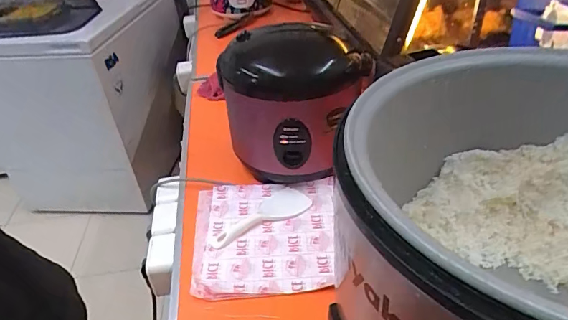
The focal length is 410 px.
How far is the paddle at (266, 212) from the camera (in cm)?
72.9
